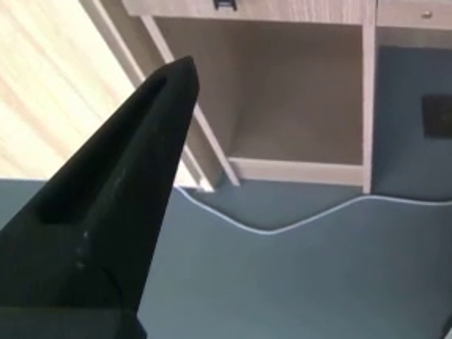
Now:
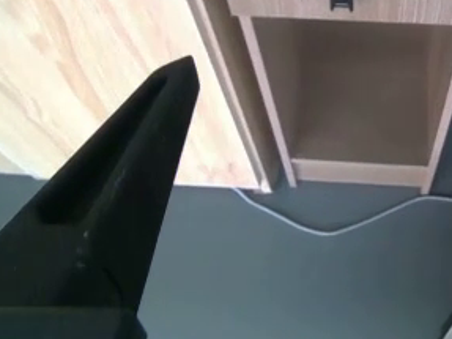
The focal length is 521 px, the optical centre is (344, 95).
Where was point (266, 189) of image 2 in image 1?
[208, 188]
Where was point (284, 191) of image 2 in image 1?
[227, 190]
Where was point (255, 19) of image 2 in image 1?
[158, 19]
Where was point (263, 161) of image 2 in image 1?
[200, 160]
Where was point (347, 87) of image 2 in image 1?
[288, 86]
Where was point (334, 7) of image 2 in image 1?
[218, 6]
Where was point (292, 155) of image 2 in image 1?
[228, 154]
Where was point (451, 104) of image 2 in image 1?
[369, 103]
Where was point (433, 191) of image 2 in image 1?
[375, 190]
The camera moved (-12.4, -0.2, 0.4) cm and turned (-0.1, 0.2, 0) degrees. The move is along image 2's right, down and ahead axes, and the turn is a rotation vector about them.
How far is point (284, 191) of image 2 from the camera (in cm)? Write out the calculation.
Same point in image 1: (227, 190)
Lens distortion: small
With the camera's turn undone = (227, 190) rotated by (0.1, -0.2, 0) degrees = (225, 189)
Shift in x = 225 - 284 = -59 px
Pixels from centre = 225 - 344 = -119 px
Depth = (focal length · move right - pixels from centre · move ahead) / shift = (521 · (-12.4) - (-119) · 0.4) / (-59) = (-6460.4 - (-47.6)) / (-59) = -6412.8 / (-59) = 108.7 cm
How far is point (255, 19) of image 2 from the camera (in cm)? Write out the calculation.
Same point in image 1: (158, 19)
Lens distortion: small
With the camera's turn undone = (158, 19) rotated by (0.1, -0.2, 0) degrees = (156, 18)
Shift in x = 156 - 255 = -99 px
Pixels from centre = 156 - 344 = -188 px
Depth = (focal length · move right - pixels from centre · move ahead) / shift = (521 · (-12.4) - (-188) · 0.4) / (-99) = (-6460.4 - (-75.2)) / (-99) = -6385.2 / (-99) = 64.5 cm
